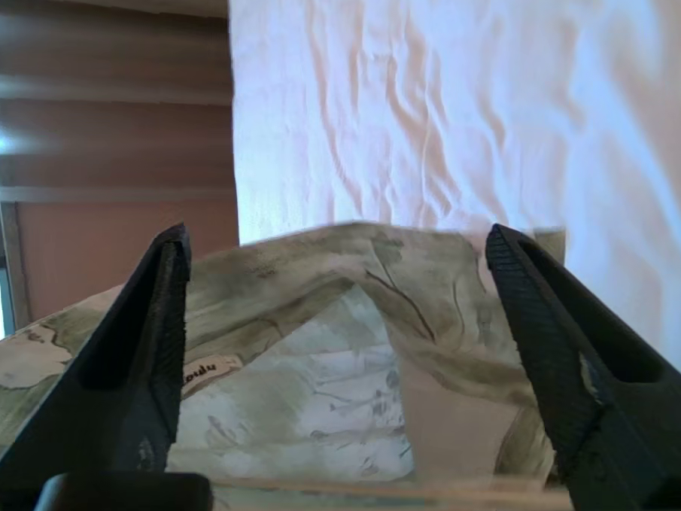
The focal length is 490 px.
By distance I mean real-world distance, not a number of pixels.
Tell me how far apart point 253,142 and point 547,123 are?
1.883 ft

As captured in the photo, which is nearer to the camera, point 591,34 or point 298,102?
point 591,34

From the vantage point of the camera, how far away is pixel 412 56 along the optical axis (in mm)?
426

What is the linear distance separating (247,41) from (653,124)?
68.3cm

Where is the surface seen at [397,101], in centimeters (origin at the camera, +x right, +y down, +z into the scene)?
(5.1, -14.0, 45.0)

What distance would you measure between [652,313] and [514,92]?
15.9 cm

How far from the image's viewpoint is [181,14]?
132.4cm

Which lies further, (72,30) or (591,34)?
(72,30)

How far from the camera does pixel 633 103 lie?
259 millimetres

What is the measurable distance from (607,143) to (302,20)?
17.92 inches

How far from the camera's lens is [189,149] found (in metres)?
1.462

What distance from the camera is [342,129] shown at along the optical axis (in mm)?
549

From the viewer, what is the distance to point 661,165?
0.248 metres

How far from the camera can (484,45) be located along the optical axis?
1.148 feet

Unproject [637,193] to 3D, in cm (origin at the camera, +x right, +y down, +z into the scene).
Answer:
(15.1, -3.2, 25.9)

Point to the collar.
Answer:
(350, 285)

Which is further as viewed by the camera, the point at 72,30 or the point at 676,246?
the point at 72,30

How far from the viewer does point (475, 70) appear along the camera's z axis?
14.12 inches
